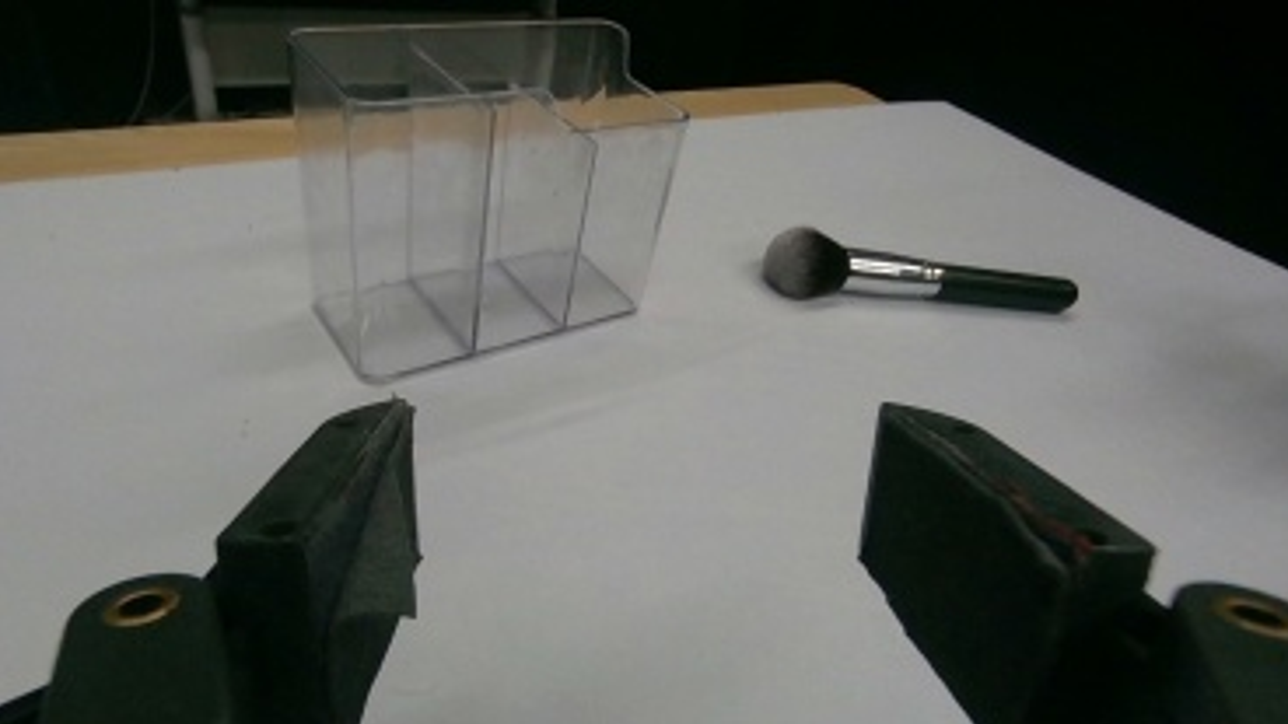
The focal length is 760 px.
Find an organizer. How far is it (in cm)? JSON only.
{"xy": [491, 148], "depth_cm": 23.3}
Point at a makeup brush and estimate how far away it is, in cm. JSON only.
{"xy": [810, 267], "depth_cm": 35.1}
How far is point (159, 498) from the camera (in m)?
0.221
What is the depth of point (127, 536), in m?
0.210
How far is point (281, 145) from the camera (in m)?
0.442
